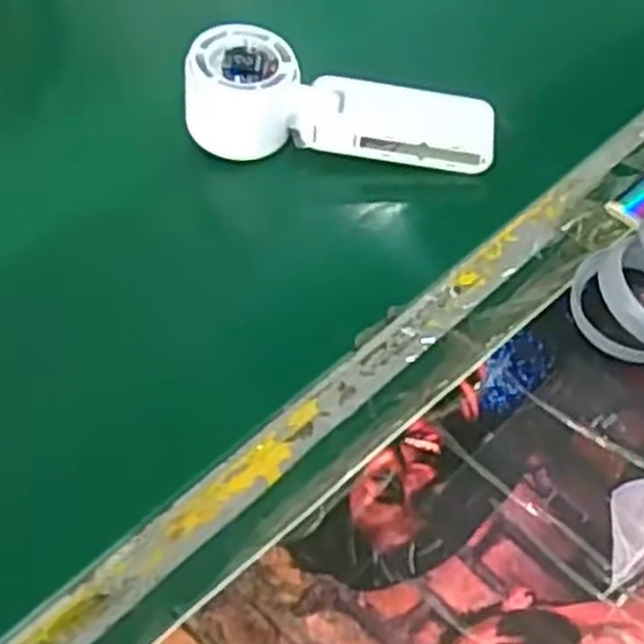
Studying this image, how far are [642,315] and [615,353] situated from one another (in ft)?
0.077

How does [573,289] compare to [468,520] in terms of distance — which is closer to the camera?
[468,520]

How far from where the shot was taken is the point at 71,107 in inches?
50.32

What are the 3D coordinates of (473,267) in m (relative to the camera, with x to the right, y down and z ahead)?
(0.075, -0.027, 0.419)

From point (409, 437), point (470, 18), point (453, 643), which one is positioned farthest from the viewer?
point (470, 18)

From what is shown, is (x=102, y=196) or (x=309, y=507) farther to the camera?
(x=102, y=196)

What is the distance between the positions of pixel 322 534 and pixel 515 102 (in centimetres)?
142.4

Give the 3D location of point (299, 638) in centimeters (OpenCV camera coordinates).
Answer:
(-0.7, 11.4, 32.1)

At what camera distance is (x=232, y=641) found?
0.322m

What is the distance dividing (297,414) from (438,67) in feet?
4.487

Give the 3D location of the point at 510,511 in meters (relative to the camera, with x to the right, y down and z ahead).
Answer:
(0.076, 0.075, 0.343)

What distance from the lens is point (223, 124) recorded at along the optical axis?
1.533ft

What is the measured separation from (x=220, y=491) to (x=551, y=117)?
1402 millimetres

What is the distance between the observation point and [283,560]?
1.105 feet

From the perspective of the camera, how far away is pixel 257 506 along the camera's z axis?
1.168ft

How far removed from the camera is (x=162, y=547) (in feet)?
1.144

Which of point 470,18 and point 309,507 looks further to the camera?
point 470,18

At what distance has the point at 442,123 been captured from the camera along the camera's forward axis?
461 mm

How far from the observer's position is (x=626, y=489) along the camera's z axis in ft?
1.136

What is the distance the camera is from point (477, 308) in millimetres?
399

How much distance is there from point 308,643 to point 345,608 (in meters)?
0.017

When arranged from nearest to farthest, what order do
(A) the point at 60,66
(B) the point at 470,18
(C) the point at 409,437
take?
(C) the point at 409,437 → (A) the point at 60,66 → (B) the point at 470,18

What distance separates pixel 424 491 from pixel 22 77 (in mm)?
1007
